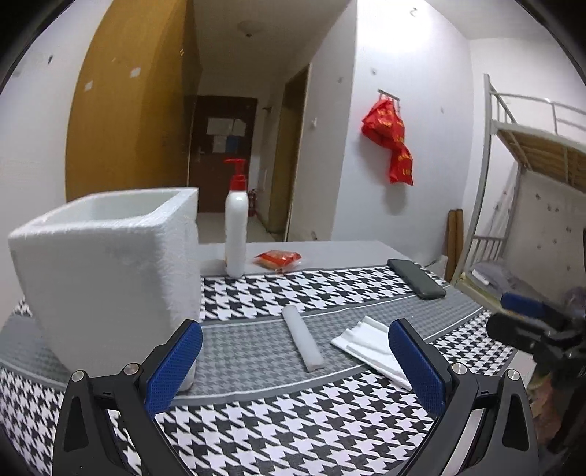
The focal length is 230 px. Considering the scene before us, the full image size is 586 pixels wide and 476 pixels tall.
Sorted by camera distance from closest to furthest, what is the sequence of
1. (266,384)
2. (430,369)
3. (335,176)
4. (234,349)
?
(430,369)
(266,384)
(234,349)
(335,176)

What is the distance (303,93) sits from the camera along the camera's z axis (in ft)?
6.572

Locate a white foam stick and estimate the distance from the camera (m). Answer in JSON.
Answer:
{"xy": [303, 339], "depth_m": 0.254}

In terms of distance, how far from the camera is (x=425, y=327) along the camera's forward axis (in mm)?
301

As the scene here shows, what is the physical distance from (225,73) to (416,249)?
3.865m

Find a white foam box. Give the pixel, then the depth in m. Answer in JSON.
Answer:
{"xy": [110, 278], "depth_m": 0.110}

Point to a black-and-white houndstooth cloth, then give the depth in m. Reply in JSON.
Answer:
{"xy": [293, 432], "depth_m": 0.151}

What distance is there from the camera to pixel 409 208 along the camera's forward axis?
1.649 meters

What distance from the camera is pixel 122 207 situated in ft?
0.733

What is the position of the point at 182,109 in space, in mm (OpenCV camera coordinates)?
(-1347, -1742, 2045)

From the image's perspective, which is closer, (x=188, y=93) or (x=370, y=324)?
(x=370, y=324)

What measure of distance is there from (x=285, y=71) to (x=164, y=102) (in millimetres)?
1902

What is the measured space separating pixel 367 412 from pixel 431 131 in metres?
2.029

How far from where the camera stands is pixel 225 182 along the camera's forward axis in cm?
357.0

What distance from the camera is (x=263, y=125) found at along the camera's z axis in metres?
3.349

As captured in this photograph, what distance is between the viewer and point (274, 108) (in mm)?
2757

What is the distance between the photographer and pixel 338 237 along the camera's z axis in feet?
5.025

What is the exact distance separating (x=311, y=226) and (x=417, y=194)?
93.8 centimetres

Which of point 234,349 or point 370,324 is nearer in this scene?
point 234,349

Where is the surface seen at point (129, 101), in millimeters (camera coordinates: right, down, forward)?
(-967, -897, 812)
